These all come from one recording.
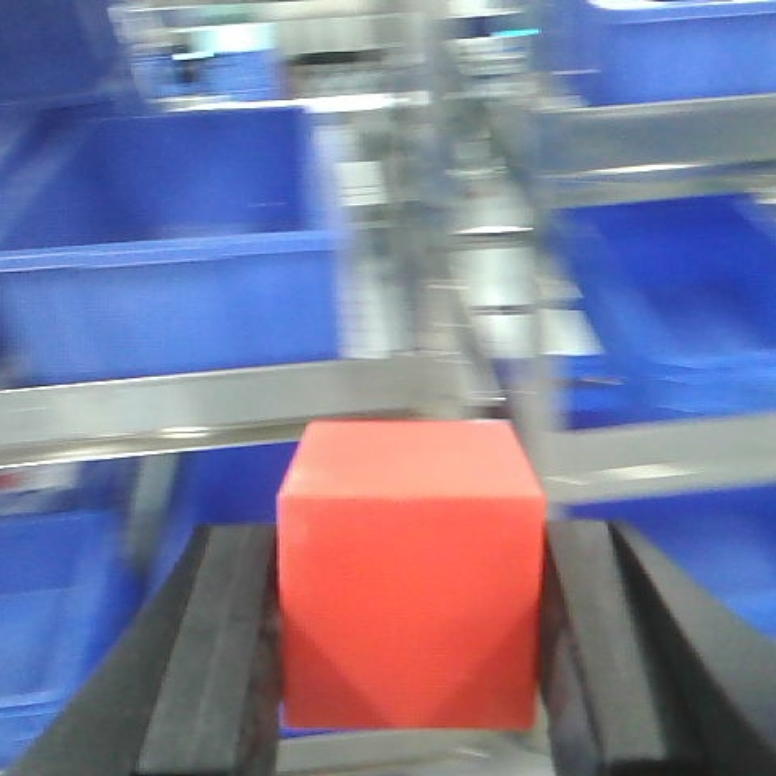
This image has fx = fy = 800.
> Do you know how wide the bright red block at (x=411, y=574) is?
approximately 34 millimetres
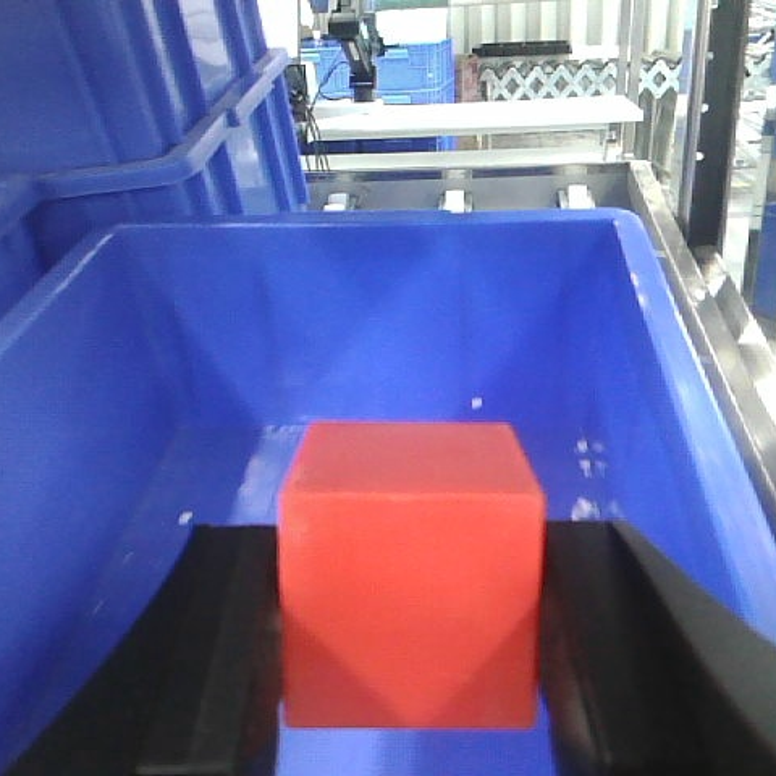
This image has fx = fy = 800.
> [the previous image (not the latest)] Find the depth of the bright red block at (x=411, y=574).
approximately 102 millimetres
